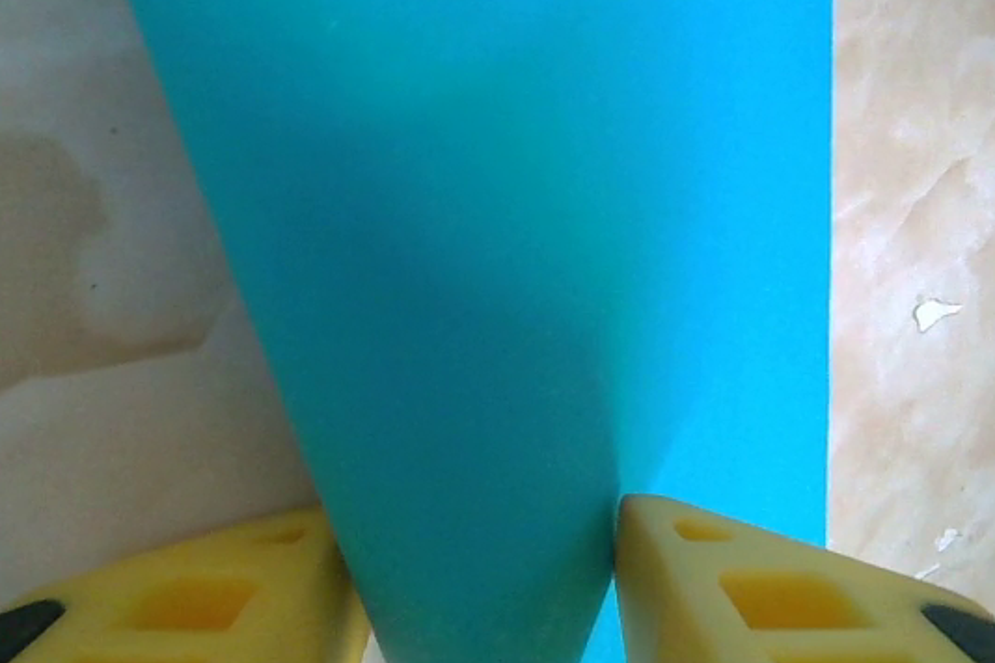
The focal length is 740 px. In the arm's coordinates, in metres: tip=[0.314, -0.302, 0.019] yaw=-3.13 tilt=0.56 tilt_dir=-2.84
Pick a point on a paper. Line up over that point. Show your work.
Paper: at (513, 181)
Going straight down, the gripper lands at: (487, 528)
Error right in the image ≈ 0.000 m
Error up in the image ≈ 0.046 m
Image right, in the arm's axes = (cos(yaw), sin(yaw)) = (cos(-3.13), sin(-3.13)) = (-1.000, -0.012)
Image up, in the arm's axes = (-sin(yaw), cos(yaw)) = (0.012, -1.000)
Move = error right × image right + error up × image up = 0.000 × (-1.000, -0.012) + 0.046 × (0.012, -1.000) = (0.001, -0.046) m
New position = tip + move = (0.314, -0.302) + (0.001, -0.046) = (0.315, -0.348) m
Distance to move = √(0.001² + (-0.046)²) = 0.046 m
Lined up before moving (within 0.02 m)? 0.046 ≥ 0.02, so no
